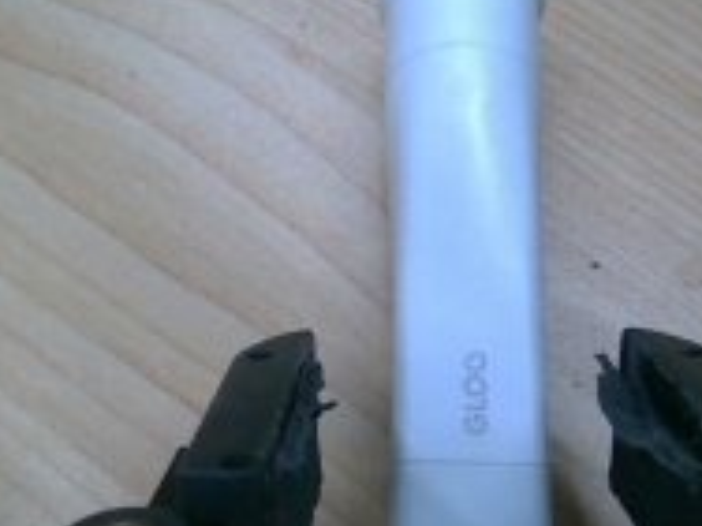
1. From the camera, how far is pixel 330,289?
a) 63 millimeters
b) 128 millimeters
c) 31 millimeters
b
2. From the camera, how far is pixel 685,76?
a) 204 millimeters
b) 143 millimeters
b
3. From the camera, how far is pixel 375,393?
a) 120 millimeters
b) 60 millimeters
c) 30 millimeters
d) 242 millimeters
a
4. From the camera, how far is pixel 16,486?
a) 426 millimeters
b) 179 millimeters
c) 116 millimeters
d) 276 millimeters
c
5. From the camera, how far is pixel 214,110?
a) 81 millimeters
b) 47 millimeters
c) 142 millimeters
c
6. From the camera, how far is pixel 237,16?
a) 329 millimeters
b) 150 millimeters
b
